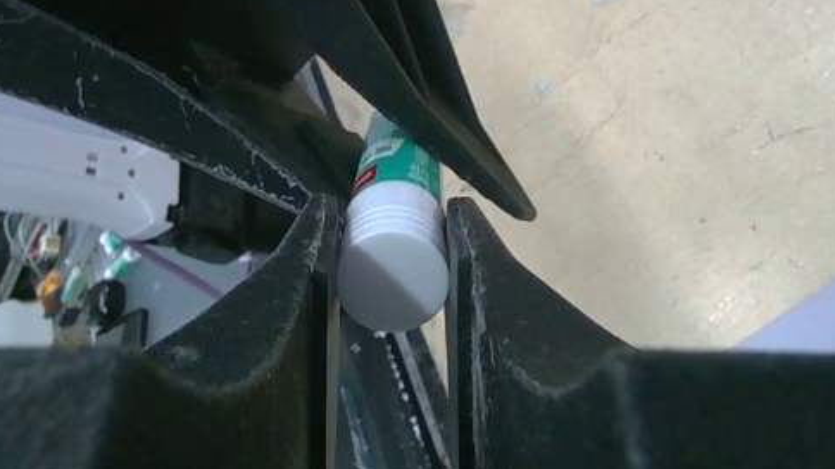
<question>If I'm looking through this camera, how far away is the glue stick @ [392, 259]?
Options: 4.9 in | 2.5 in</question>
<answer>4.9 in</answer>
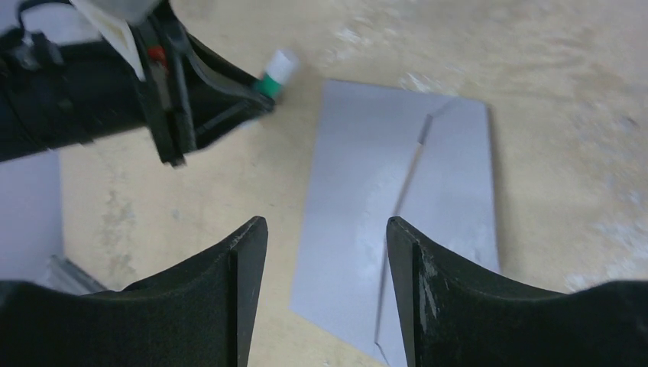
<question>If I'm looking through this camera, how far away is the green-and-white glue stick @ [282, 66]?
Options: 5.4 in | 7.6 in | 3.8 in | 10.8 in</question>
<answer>10.8 in</answer>
